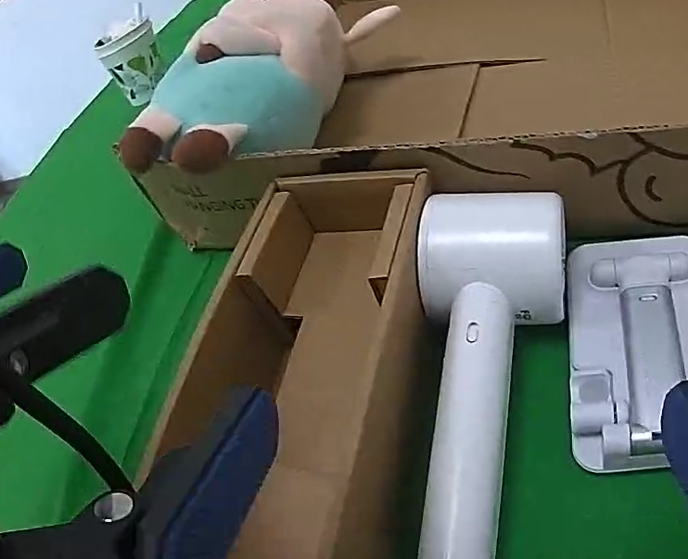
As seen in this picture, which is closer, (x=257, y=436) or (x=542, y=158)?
(x=257, y=436)

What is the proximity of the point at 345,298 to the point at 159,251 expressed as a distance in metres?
0.181

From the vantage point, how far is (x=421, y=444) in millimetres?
246

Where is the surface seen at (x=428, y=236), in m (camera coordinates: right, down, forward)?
(0.037, -0.019, 0.250)

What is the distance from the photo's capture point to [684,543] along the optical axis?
175 millimetres

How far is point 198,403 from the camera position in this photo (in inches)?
9.16

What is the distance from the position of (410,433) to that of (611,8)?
42.7 cm

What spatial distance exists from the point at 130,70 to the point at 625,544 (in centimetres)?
63.4

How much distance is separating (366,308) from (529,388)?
0.084m

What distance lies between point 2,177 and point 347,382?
3.434 metres

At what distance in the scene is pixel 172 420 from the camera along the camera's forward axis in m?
0.219

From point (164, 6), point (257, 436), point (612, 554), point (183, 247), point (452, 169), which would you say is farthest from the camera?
point (164, 6)

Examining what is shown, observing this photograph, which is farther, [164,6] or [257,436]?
[164,6]

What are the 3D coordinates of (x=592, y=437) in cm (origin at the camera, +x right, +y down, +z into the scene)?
(9.7, 6.6, 21.0)

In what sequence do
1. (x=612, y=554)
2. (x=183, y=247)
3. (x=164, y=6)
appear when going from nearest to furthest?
(x=612, y=554)
(x=183, y=247)
(x=164, y=6)

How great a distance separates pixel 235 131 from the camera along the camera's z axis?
317 millimetres

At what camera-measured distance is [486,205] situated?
0.250 meters

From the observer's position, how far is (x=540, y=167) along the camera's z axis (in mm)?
253

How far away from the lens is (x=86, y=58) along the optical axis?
2.132 m

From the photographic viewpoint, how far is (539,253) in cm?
23.3

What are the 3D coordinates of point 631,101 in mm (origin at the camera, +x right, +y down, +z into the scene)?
(196, -123, 345)

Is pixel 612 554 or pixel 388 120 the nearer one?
pixel 612 554

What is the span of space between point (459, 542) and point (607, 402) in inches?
3.24
